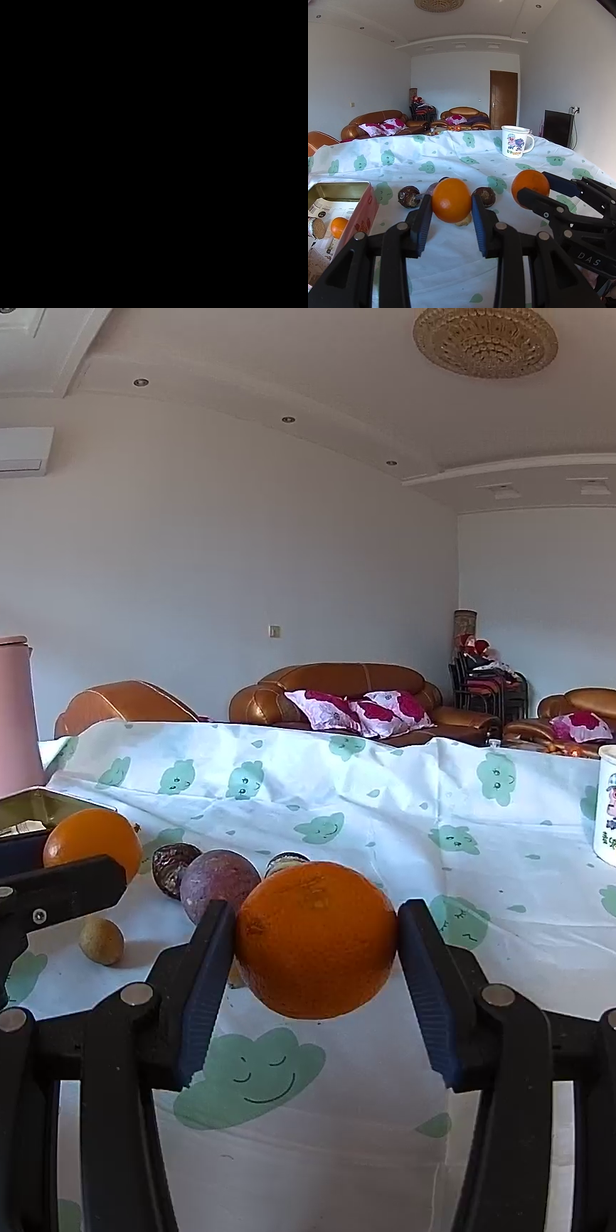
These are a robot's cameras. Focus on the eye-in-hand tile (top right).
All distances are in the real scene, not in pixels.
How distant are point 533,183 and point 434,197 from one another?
0.10 m

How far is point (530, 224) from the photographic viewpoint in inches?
7.46

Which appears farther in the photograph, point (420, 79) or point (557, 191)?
point (420, 79)

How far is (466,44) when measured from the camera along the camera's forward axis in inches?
131.42

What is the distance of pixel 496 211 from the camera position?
226 millimetres

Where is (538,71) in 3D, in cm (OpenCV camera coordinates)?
(175.5, -189.1, 255.8)

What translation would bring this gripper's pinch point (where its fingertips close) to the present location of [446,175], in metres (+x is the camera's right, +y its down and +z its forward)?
(-0.026, 0.008, 0.213)

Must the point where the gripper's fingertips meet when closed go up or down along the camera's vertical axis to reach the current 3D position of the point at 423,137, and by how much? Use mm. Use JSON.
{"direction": "up", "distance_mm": 99}

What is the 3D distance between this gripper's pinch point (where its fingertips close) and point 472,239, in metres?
0.09

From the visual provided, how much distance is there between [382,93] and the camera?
3.07 meters

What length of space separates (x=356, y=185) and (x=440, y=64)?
488.6cm

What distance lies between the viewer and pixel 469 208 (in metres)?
0.11

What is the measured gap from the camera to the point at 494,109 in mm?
4304

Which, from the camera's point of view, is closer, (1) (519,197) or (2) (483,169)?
(1) (519,197)

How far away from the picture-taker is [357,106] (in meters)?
2.31

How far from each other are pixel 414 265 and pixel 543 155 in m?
0.48

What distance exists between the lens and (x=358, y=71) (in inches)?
83.25

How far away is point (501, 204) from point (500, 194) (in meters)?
0.03

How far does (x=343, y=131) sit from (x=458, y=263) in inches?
111.88

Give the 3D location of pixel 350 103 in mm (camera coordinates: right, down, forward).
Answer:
(-2166, -1044, 2110)

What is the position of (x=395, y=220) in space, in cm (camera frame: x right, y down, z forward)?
(-10.2, 10.2, 19.0)

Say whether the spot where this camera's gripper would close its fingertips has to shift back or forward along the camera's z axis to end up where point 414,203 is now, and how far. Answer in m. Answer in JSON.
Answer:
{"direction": "forward", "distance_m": 0.087}

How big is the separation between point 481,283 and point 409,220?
0.11 m

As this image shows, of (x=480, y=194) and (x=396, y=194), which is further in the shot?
(x=396, y=194)

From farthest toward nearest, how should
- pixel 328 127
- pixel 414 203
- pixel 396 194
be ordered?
pixel 328 127 > pixel 396 194 > pixel 414 203

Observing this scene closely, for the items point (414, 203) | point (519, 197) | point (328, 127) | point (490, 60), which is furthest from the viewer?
point (490, 60)

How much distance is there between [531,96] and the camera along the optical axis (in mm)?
3179
